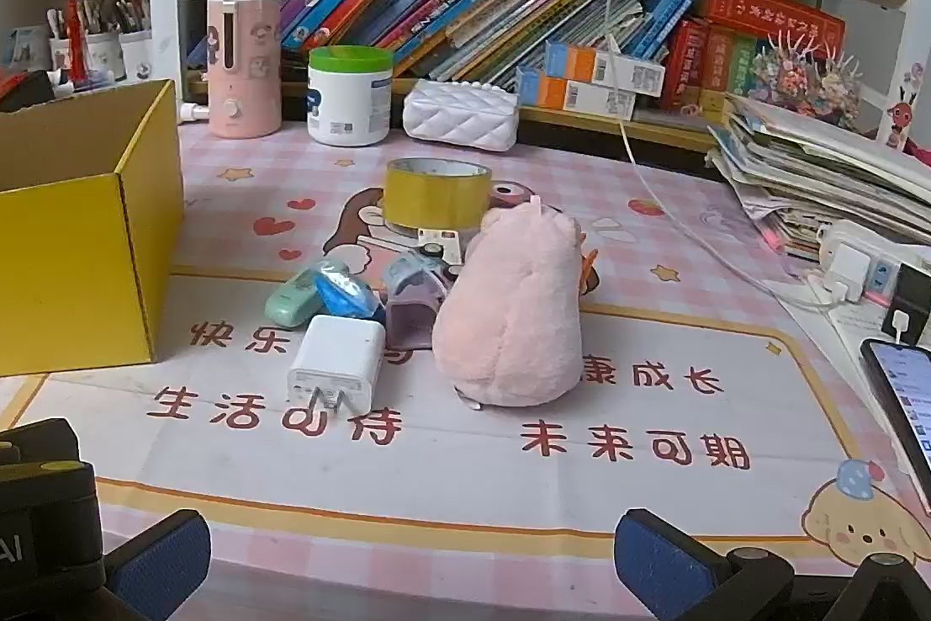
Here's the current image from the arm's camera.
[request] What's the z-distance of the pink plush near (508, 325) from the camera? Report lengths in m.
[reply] Around 0.304 meters
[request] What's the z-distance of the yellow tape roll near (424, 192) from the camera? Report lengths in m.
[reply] Around 0.468 meters
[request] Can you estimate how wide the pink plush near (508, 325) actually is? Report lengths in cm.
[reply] Around 6.8 centimeters
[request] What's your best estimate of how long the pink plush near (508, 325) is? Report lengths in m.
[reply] Around 0.104 meters
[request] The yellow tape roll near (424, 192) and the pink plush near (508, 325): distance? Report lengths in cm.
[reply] Around 20.2 centimeters
